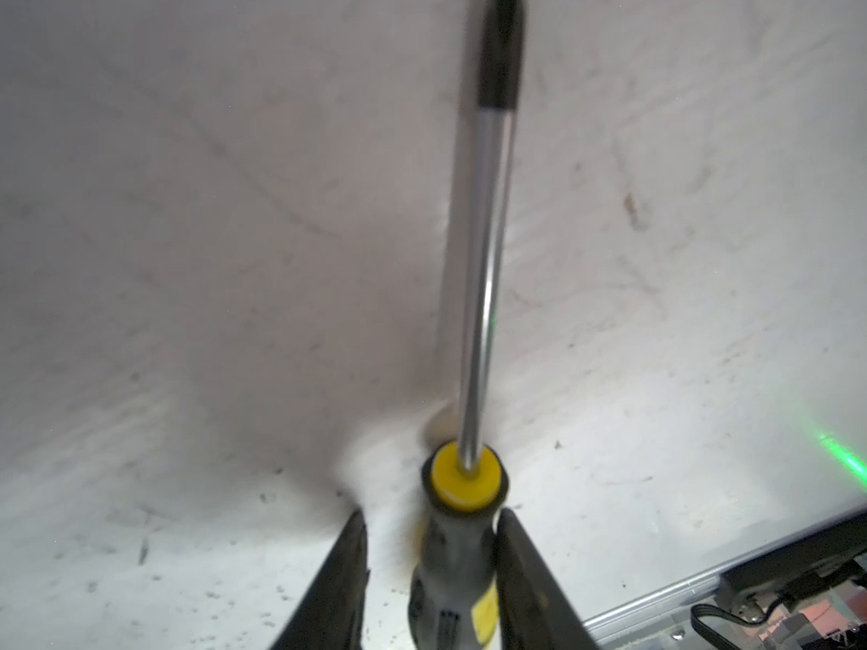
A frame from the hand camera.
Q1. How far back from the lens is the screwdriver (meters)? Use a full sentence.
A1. Along the camera's viewing axis, the screwdriver is 0.088 meters out.

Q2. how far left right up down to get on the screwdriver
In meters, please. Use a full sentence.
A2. The alignment correction needed for the screwdriver in the gripper frame is 0.006 meters to the right and 0.010 meters down.

